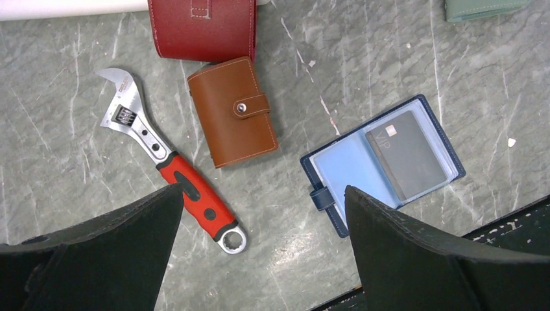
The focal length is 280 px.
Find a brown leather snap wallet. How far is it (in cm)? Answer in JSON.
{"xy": [231, 105], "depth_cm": 29.2}
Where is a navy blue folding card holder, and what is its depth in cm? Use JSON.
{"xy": [392, 158], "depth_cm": 30.2}
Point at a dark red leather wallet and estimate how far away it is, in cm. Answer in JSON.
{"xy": [203, 28], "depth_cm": 28.0}
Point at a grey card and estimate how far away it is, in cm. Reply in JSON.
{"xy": [397, 140], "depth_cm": 30.1}
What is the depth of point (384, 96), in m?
0.318
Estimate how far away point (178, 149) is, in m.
0.324
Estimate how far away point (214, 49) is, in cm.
29.3
